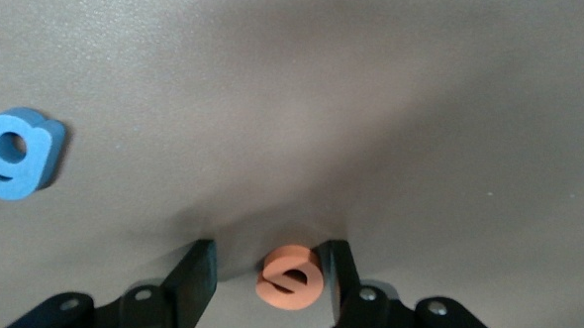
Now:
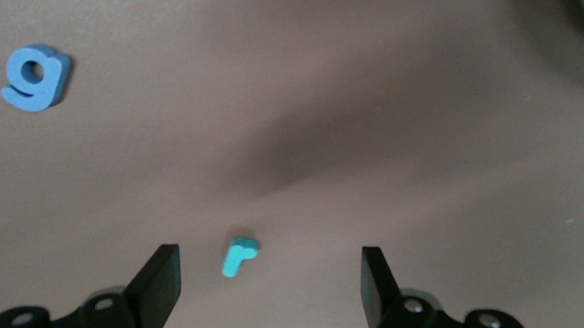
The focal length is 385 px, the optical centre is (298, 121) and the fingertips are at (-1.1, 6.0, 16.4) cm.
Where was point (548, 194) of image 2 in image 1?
out of view
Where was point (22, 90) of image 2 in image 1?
out of view
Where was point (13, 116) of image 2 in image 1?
out of view
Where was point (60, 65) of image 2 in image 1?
[50, 138]
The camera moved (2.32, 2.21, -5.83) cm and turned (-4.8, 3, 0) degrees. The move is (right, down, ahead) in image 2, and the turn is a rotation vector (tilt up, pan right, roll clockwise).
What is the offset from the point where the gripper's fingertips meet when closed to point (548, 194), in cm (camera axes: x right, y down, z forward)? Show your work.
Same point in image 1: out of view, so can't triangulate
Depth by eye: about 24.2 cm
Right of the camera: about 16.0 cm
Down from the camera: about 4.7 cm
From the fingertips = (right, down, depth) - fingertips = (16.0, 4.7, 24.2) - (-1.1, 6.0, 16.4) = (17.1, -1.3, 7.8) cm
Between the fingers? no
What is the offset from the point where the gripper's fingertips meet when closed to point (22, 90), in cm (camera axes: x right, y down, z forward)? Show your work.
Same point in image 1: out of view, so can't triangulate
Depth by eye: about 18.7 cm
Right of the camera: about -13.6 cm
Down from the camera: about -1.5 cm
From the fingertips = (right, down, depth) - fingertips = (-13.6, -1.5, 18.7) - (-1.1, 6.0, 16.4) = (-12.5, -7.5, 2.3) cm
Between the fingers? no
